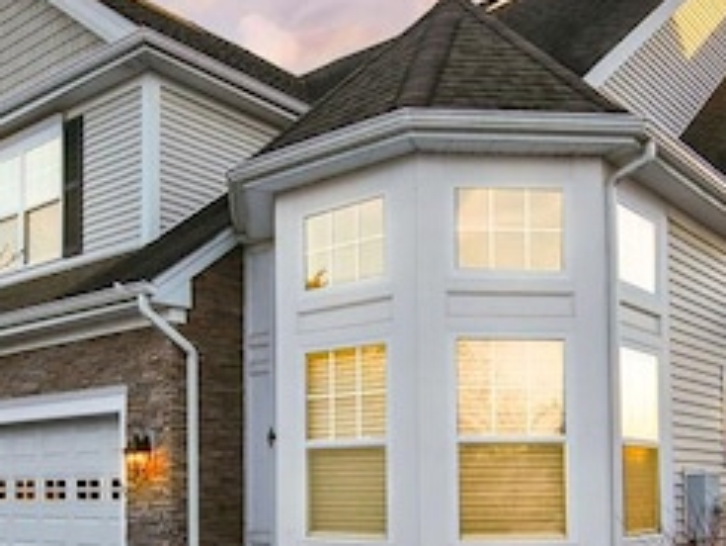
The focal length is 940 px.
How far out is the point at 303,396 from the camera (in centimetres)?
815

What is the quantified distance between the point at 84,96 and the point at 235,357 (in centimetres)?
402

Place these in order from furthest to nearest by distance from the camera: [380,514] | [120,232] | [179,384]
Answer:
[120,232] → [179,384] → [380,514]

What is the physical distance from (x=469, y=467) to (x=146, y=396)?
3405 millimetres

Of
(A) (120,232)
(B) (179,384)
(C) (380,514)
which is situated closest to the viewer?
(C) (380,514)

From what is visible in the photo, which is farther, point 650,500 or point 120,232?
point 120,232

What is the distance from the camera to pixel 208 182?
11.2 meters

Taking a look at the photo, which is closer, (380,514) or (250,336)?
(380,514)

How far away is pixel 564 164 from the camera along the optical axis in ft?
25.8

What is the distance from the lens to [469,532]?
716 cm

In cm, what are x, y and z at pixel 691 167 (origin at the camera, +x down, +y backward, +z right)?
(-90, -864, 293)

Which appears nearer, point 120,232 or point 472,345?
point 472,345

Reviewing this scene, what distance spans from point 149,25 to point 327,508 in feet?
21.6

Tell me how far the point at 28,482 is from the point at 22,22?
600cm

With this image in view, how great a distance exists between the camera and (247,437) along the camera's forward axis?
9269 mm

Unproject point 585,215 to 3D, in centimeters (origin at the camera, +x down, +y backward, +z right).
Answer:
(-43, -777, 180)

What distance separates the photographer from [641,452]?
8.19 meters

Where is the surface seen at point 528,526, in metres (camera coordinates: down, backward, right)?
(2.01, -7.24, 1.31)

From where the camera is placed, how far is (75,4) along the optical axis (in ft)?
38.6

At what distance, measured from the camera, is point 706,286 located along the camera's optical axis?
34.2ft

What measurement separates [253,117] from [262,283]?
3103mm

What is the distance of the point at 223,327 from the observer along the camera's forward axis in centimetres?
938

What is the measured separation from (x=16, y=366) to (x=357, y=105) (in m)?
5.22
